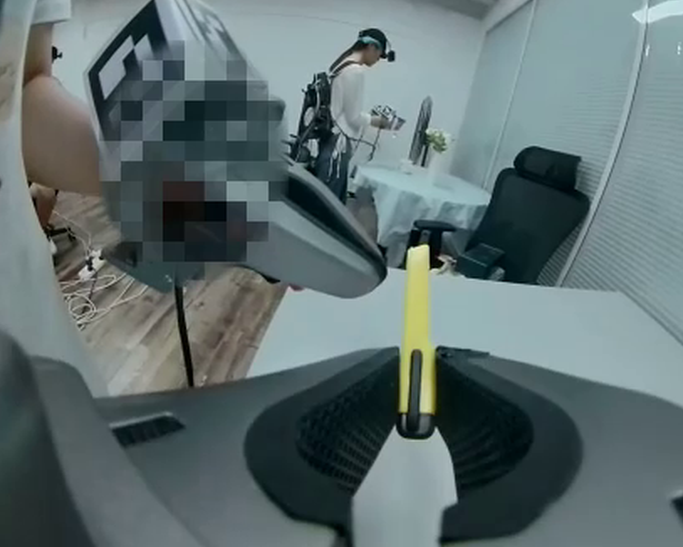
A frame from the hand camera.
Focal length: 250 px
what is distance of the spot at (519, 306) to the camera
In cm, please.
48
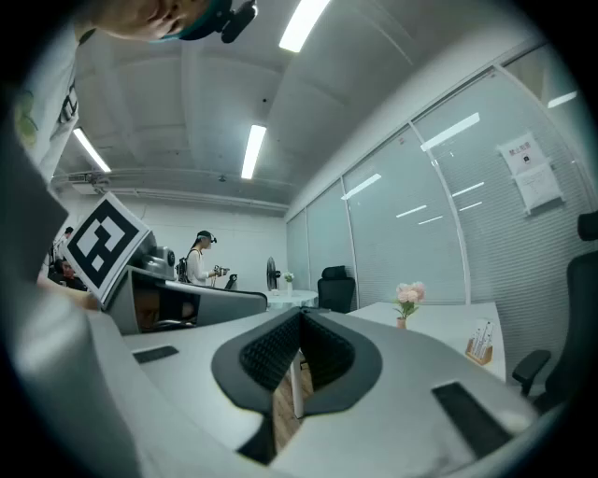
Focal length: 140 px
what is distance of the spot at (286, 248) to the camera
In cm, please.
372
